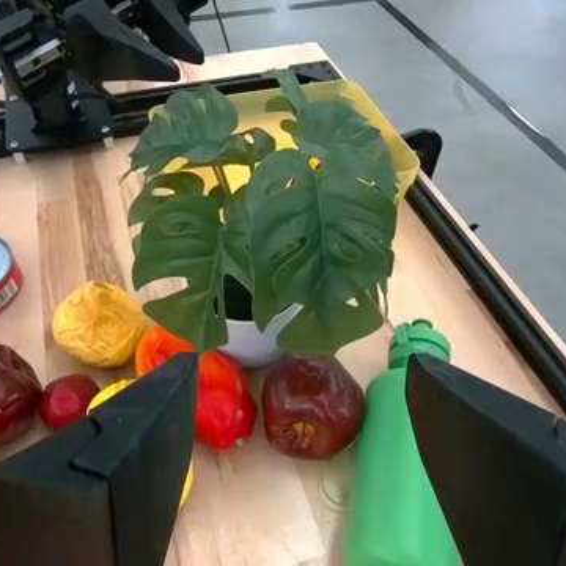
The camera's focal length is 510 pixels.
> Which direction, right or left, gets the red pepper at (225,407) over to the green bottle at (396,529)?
right
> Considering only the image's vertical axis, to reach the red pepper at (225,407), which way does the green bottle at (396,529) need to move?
up
